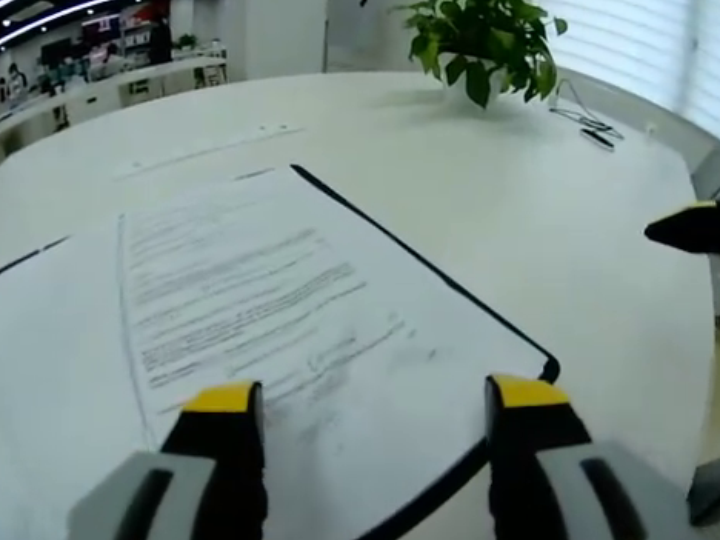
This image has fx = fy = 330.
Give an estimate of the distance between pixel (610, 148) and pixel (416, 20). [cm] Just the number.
58.1

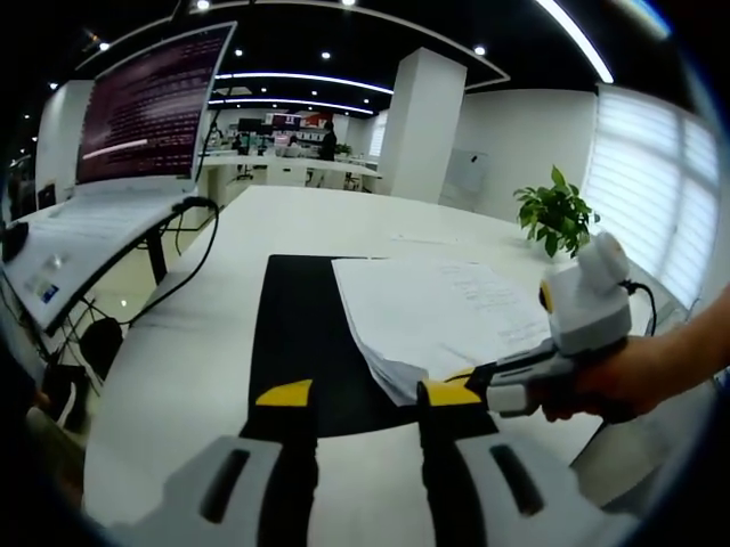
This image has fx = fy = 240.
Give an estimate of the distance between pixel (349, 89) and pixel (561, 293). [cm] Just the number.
684.1

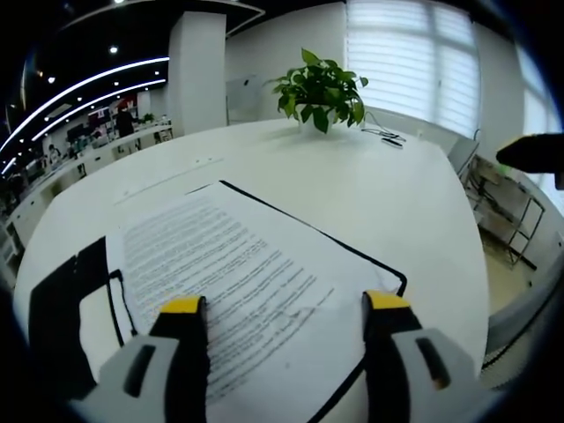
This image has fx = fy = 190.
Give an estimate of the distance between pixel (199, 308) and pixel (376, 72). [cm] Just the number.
248.1

